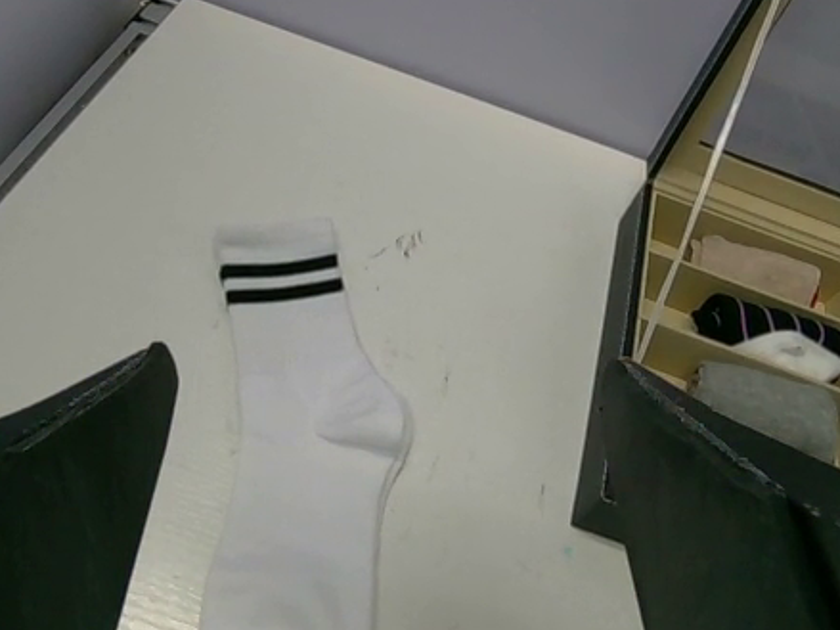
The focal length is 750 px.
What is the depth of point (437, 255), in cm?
51.1
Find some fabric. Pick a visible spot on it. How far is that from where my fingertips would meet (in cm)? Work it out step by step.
Where the fingertips would meet: at (386, 371), depth: about 14.9 cm
Fabric: at (795, 412), depth: about 42.9 cm
Forward = object depth - fingertip depth = 42.9 - 14.9 = 28.0 cm
Right of the fingertips: about 22.4 cm
Down from the fingertips: about 5.7 cm
Total distance = sqrt(forward^2 + right^2 + down^2) = sqrt(28.0^2 + 22.4^2 + 5.7^2) = 36.3 cm
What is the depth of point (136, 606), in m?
0.349
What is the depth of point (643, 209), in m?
0.510
